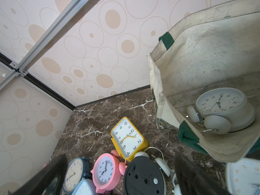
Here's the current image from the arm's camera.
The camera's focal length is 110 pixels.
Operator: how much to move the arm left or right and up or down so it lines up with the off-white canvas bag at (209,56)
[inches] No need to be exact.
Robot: Right 11in, up 2in.
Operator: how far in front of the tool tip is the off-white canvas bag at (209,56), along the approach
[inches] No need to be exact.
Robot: 12in.
